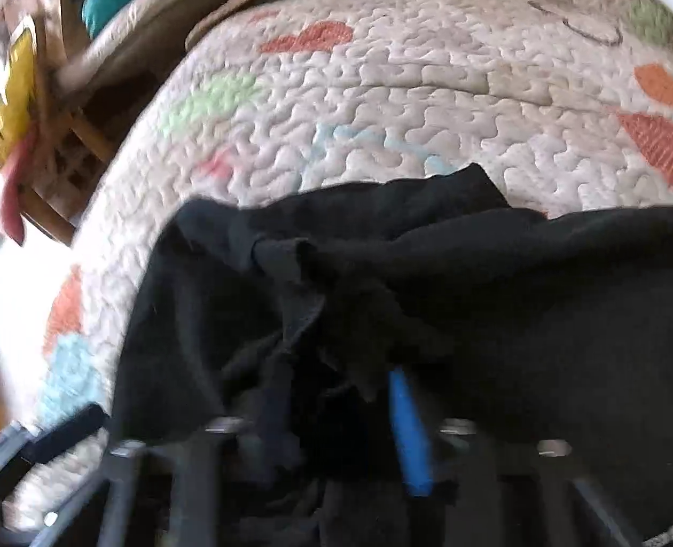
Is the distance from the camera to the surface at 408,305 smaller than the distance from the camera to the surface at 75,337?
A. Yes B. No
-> A. Yes
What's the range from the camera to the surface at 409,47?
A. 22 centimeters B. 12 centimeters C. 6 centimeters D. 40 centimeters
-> A. 22 centimeters
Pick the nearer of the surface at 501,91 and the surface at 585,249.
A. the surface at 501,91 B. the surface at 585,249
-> B. the surface at 585,249
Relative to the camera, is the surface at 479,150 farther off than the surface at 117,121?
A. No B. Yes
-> A. No
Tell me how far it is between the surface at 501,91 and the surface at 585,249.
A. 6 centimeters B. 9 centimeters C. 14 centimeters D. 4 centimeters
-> C. 14 centimeters
